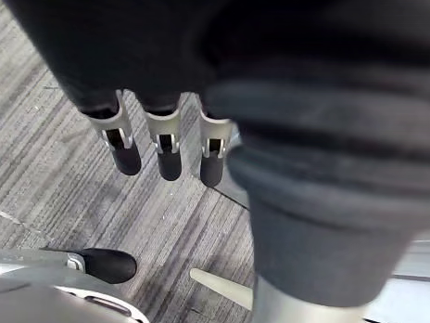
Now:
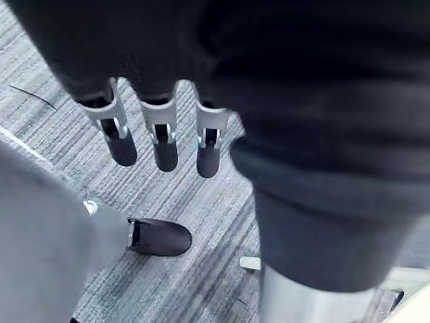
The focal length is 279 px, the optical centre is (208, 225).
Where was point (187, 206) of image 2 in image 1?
[131, 227]
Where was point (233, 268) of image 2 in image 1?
[184, 281]
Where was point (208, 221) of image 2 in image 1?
[155, 238]
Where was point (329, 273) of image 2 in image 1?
on the gripper
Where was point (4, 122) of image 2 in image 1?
out of view
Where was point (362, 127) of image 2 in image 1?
on the gripper
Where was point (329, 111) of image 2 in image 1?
on the gripper
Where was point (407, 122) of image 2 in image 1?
on the gripper
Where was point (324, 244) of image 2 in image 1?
on the gripper
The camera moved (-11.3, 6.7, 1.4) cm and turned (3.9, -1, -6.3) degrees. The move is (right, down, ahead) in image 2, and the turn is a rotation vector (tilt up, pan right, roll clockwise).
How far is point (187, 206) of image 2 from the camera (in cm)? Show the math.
Match in image 1: (131, 227)
Lens distortion: small
Corrected for the turn = (131, 227) rotated by (-3.9, 1, 6.3) degrees = (135, 238)
Parallax in x = 135 - 187 = -52 px
Pixels from centre = 135 - 208 = -73 px
Depth = (focal length × move right - pixels from centre × move ahead) / parallax = (279 × (-11.3) - (-73) × 1.4) / (-52) = (-3152.7 - (-102.2)) / (-52) = -3050.5 / (-52) = 58.7 cm
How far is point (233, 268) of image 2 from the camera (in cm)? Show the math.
Match in image 1: (184, 281)
Lens distortion: small
Corrected for the turn = (184, 281) rotated by (-3.9, 1, 6.3) degrees = (181, 298)
Parallax in x = 181 - 233 = -52 px
Pixels from centre = 181 - 208 = -27 px
Depth = (focal length × move right - pixels from centre × move ahead) / parallax = (279 × (-11.3) - (-27) × 1.4) / (-52) = (-3152.7 - (-37.8)) / (-52) = -3114.9 / (-52) = 59.9 cm
